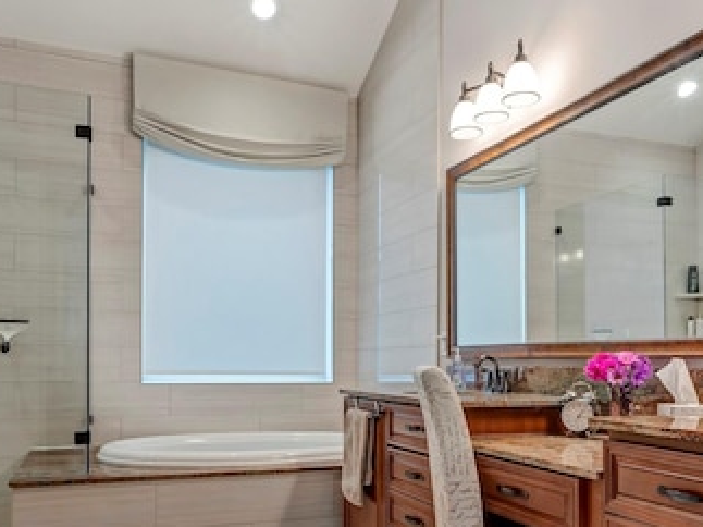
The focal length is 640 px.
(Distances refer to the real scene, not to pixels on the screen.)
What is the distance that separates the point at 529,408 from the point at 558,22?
1.55 metres

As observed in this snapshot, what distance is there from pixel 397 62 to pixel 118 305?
7.22 ft

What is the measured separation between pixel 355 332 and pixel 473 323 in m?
1.35

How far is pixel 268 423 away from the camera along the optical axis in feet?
13.0

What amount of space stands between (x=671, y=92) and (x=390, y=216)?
6.59ft

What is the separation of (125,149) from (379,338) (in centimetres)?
191

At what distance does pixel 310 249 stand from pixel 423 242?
3.26 ft

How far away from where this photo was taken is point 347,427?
2774 millimetres

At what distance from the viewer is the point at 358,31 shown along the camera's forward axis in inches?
162

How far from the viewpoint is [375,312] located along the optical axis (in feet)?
13.3

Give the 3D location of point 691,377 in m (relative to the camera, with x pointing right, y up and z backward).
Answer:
(1.03, -0.35, -1.91)

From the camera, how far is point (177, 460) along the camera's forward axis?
2817 millimetres

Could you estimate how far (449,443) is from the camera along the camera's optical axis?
160cm

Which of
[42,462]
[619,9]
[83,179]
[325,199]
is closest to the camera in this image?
[619,9]

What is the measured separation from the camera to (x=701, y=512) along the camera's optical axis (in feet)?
3.78

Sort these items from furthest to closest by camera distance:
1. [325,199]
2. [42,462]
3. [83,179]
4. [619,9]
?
1. [325,199]
2. [83,179]
3. [42,462]
4. [619,9]

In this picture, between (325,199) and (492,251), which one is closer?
(492,251)

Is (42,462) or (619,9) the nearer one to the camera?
(619,9)

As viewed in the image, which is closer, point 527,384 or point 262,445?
point 527,384

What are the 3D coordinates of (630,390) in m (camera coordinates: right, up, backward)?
(0.86, -0.40, -1.93)

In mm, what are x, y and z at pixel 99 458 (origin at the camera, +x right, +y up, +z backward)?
(-1214, -941, -2963)

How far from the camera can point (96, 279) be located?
12.3ft

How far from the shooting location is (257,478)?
282cm
